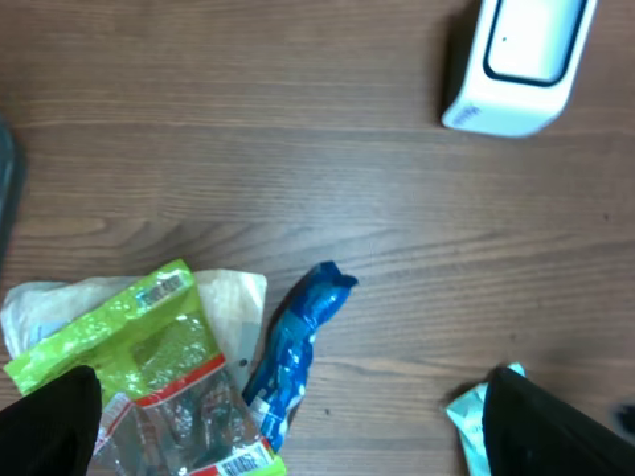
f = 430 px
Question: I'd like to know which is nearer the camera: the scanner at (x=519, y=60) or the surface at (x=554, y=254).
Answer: the scanner at (x=519, y=60)

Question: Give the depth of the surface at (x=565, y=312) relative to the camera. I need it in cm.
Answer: roughly 42.7 cm

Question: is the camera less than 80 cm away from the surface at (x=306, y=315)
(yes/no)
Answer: yes

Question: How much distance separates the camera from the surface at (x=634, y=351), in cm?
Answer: roughly 43.3 cm

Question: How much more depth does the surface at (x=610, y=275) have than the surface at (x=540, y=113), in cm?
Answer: roughly 5.7 cm

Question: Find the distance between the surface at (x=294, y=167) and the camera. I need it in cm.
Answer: roughly 40.4 cm

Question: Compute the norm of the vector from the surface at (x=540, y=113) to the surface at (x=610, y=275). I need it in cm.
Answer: roughly 18.1 cm

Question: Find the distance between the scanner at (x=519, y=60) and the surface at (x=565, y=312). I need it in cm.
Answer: roughly 23.8 cm

